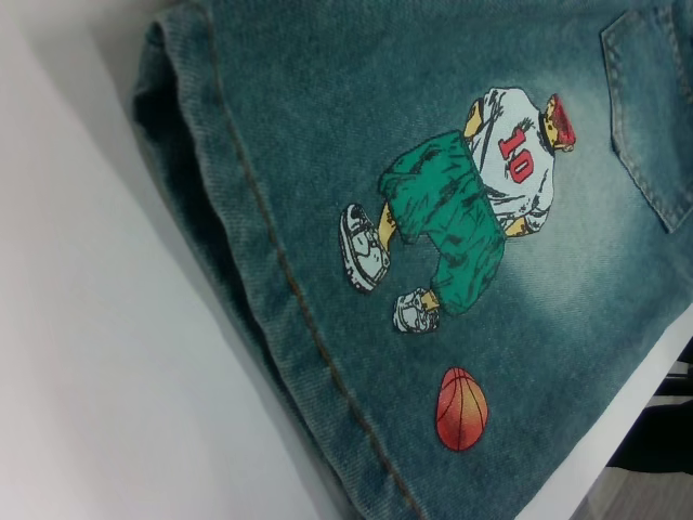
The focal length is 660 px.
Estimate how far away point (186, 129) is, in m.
0.150
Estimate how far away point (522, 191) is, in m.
0.251
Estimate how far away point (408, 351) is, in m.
0.194
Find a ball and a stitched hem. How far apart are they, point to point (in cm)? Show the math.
Ball: at (462, 407), depth ≈ 20.8 cm
Stitched hem: at (272, 272), depth ≈ 16.0 cm
Offset in the image plane ≈ 7.0 cm
Depth offset = 20.8 - 16.0 = 4.8 cm
Total distance = sqrt(offset in the image plane^2 + depth offset^2) = sqrt(7.0^2 + 4.8^2) = 8.5 cm
